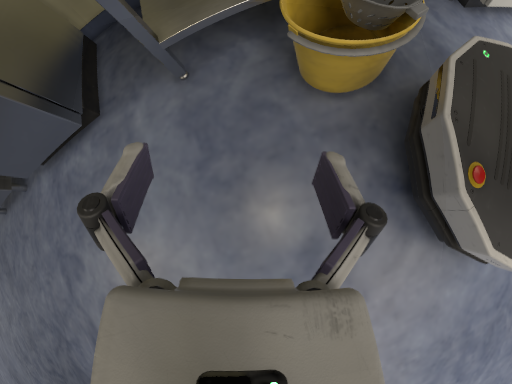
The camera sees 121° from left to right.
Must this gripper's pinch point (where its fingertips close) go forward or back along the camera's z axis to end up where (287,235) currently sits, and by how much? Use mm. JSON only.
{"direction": "forward", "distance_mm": 483}

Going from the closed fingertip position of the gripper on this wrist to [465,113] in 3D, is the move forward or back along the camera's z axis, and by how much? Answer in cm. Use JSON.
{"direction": "forward", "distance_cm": 18.1}

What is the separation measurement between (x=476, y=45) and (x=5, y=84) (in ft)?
3.851

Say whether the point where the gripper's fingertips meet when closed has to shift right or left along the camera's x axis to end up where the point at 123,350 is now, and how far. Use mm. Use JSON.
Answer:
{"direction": "left", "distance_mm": 17}

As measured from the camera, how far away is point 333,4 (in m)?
0.523

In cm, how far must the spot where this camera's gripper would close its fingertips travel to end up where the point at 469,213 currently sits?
43.4

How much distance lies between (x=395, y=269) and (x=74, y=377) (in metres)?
1.591

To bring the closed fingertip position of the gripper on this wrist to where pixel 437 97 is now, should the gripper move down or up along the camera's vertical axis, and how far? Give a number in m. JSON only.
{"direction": "up", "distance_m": 0.173}

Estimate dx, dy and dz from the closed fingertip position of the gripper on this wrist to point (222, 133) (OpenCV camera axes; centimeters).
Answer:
(-8.3, -14.9, 53.5)

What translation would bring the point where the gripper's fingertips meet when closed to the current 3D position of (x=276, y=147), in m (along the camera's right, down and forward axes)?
(0.067, -0.102, 0.503)

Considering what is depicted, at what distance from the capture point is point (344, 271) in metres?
0.085

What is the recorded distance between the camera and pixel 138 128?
730 millimetres

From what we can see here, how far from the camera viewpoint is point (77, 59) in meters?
0.680

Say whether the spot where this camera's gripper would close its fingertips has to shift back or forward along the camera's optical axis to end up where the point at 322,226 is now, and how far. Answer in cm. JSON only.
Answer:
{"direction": "forward", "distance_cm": 46.7}

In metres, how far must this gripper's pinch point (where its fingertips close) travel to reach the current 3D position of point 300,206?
0.500

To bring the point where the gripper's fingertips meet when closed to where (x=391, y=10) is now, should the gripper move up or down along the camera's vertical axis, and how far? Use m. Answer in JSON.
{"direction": "up", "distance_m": 0.353}

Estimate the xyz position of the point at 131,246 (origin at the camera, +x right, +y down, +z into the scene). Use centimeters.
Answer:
(-4.3, 1.9, 7.5)

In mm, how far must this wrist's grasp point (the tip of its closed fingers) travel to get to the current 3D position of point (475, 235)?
473

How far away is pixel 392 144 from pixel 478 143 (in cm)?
27.6

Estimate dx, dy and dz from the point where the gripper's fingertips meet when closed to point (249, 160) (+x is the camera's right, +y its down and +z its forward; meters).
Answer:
(-0.005, -0.068, 0.514)
